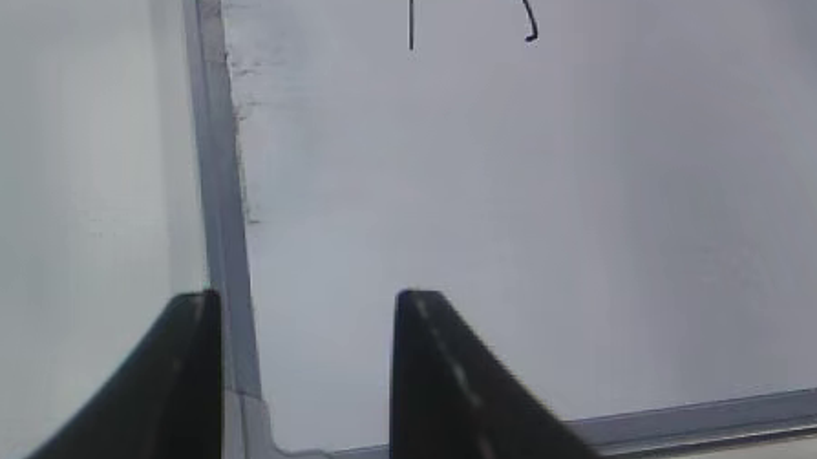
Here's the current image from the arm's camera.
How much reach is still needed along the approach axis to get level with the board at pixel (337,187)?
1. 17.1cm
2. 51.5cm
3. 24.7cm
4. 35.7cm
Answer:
3
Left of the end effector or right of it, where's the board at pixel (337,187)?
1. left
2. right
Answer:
2
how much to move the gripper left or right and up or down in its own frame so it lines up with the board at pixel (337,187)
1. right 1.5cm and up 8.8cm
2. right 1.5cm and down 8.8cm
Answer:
2
